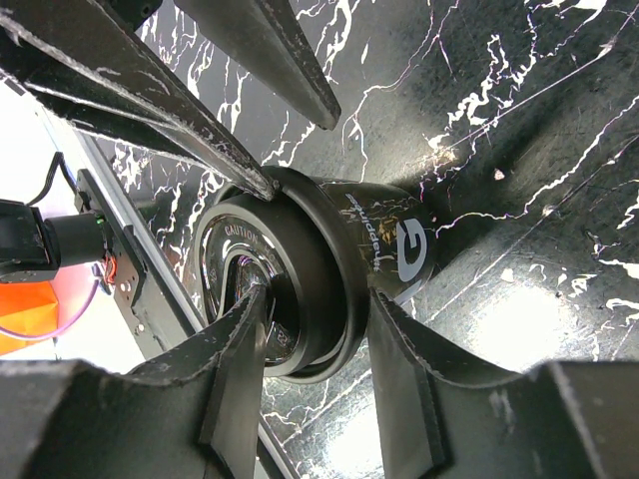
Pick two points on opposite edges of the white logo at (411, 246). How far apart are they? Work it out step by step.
Physical size ≈ 2.7 cm
Edges: (411, 218), (413, 277)
Apparent size = √((413 - 411)² + (277 - 218)²) = 59 px
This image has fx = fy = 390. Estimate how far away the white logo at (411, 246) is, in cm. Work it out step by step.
Depth = focal length · physical size / apparent size = 390 · 2.7 / 59 = 17.8 cm
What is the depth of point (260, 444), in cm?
36.7
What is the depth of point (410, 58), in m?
0.203
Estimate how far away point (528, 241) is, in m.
0.181
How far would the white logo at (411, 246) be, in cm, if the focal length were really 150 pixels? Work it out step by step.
Depth = focal length · physical size / apparent size = 150 · 2.7 / 59 = 6.9 cm
